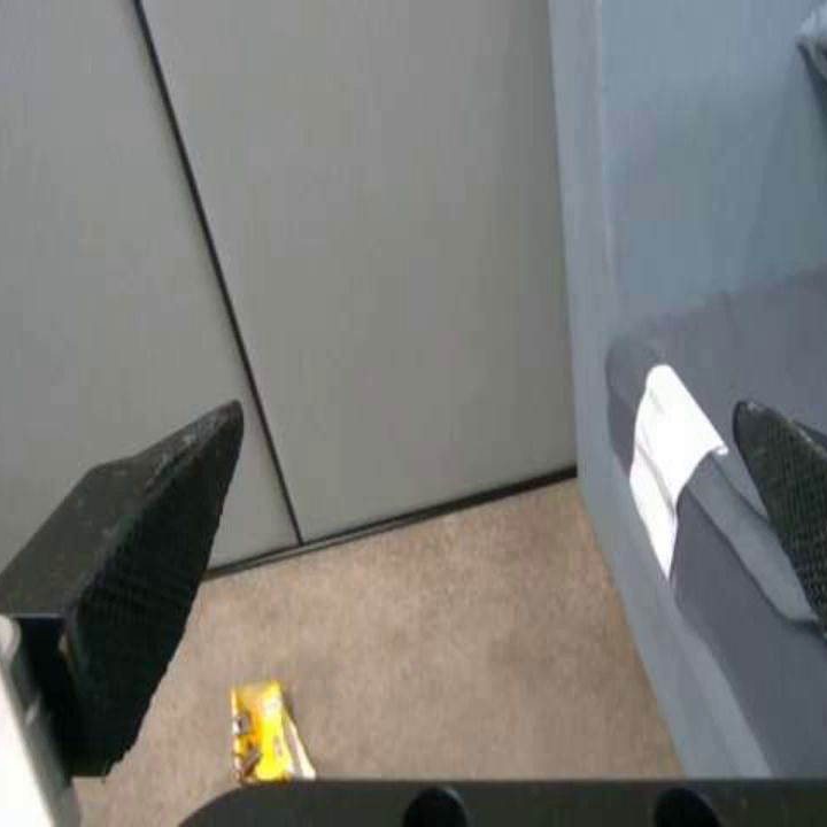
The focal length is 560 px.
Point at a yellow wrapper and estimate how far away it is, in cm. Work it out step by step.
Position in the image: (269, 747)
Edge pixels: (232, 735), (297, 729)
Span in pixels = √((297 − 232)² + (735 − 729)²) = 65 px
Physical span ≈ 7.0 cm
Depth = focal length × physical span / span in pixels = 560 × 7.0 / 65 = 60.3 cm
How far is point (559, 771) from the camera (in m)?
0.56
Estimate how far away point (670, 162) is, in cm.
47.0
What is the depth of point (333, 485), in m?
0.79
